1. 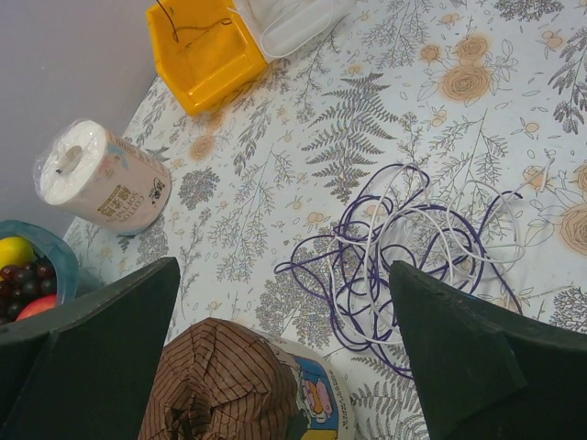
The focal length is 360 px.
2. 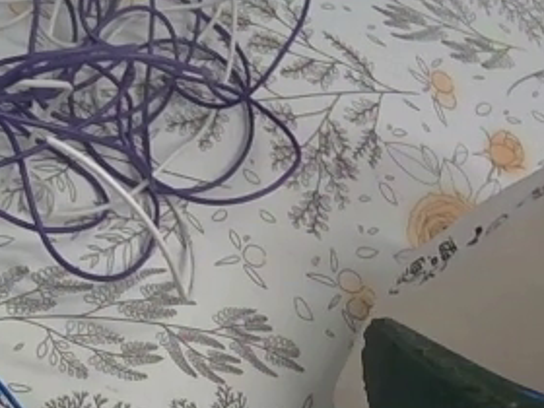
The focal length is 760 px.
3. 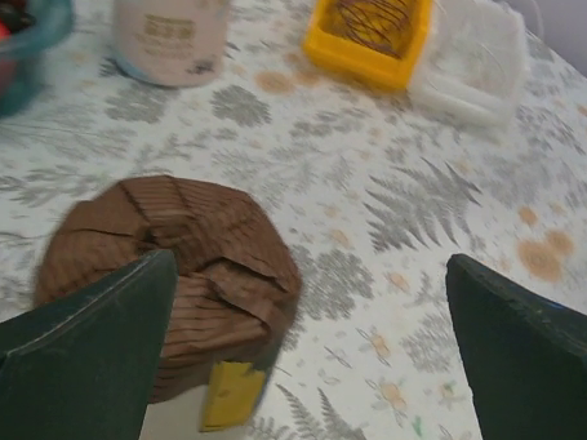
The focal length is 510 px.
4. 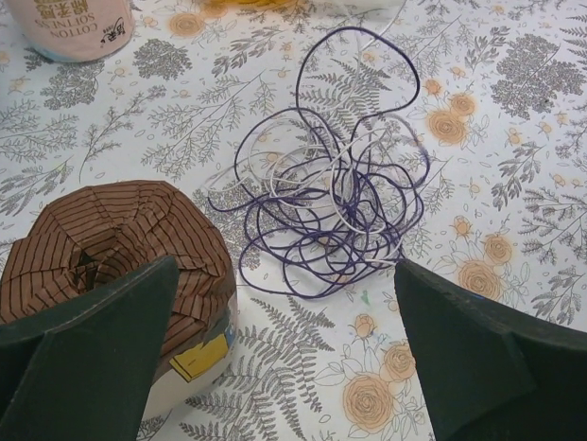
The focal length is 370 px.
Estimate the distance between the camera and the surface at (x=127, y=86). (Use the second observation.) It's 25.7 cm away.
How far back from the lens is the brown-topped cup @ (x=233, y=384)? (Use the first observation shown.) Approximately 19.8 cm.
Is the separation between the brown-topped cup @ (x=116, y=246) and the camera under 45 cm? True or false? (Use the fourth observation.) True.
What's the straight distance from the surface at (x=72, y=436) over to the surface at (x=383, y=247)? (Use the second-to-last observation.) Straight line: 35.0 cm.
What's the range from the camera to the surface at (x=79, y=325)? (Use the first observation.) 7.9 cm.
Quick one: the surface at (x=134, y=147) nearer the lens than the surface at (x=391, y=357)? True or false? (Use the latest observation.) False.
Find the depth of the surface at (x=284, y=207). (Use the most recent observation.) About 34.2 cm from the camera.
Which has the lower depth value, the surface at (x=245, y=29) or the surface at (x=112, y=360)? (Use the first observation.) That would be the surface at (x=112, y=360).
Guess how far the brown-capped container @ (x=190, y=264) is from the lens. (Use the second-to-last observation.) Roughly 22.9 cm from the viewpoint.
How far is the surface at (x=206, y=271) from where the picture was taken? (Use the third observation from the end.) It's about 24.8 cm away.
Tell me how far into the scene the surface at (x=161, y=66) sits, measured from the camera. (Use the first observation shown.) Estimated at 44.5 cm.
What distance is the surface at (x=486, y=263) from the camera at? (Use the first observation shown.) Roughly 28.2 cm from the viewpoint.
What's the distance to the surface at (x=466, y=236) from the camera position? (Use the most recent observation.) I'd estimate 35.2 cm.
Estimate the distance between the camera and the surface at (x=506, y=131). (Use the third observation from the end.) It's 34.0 cm away.
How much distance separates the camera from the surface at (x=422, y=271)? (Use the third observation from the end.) Somewhere near 21.3 cm.
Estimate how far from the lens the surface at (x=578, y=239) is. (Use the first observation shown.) That's 26.0 cm.
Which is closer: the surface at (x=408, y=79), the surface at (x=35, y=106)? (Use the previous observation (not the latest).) The surface at (x=35, y=106), it seems.
